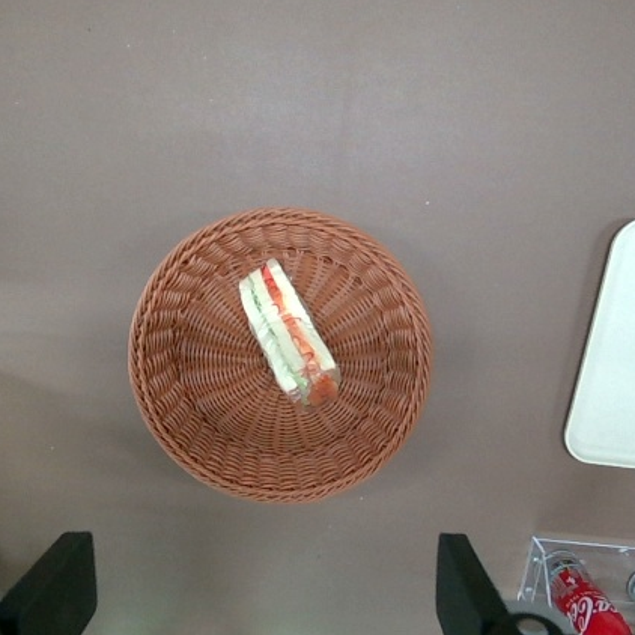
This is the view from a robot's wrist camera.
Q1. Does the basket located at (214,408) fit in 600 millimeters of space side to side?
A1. Yep.

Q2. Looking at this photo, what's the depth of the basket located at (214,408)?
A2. Approximately 616 millimeters.

